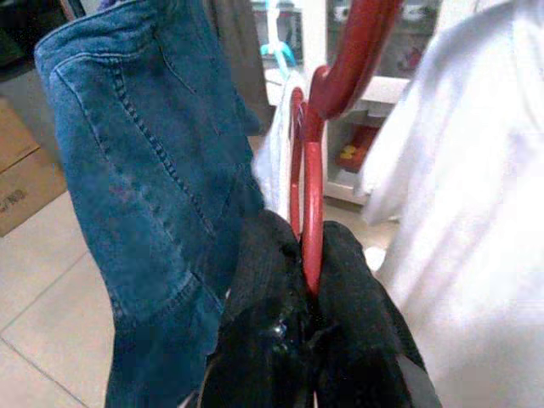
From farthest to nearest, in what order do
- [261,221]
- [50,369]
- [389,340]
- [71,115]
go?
[50,369], [71,115], [261,221], [389,340]

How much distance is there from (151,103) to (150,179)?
6.4 centimetres

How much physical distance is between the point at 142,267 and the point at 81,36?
0.549ft

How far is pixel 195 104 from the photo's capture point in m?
0.35

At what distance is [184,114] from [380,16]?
29.6 centimetres

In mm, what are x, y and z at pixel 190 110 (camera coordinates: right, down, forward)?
(-80, -87, 339)

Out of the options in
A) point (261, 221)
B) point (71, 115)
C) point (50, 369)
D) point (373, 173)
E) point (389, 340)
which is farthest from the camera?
point (50, 369)

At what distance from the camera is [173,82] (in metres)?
0.31

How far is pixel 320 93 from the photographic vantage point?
0.07 metres

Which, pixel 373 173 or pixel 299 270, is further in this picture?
pixel 373 173

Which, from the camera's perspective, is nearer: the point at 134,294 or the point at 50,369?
the point at 134,294

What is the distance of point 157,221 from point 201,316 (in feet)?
0.34

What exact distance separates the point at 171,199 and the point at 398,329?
0.26 meters

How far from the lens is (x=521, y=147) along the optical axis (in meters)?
0.22

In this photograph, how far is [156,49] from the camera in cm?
28.3

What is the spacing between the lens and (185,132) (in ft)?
1.08

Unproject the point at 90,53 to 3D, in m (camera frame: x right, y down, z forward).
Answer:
(-0.119, -0.096, 0.225)

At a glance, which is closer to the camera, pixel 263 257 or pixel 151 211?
pixel 263 257

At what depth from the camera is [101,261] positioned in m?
0.25

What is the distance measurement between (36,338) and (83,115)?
103.3cm

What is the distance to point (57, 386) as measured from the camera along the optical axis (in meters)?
0.88

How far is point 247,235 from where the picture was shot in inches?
3.13

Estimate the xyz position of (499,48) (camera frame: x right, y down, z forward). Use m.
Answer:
(0.152, -0.101, 0.229)
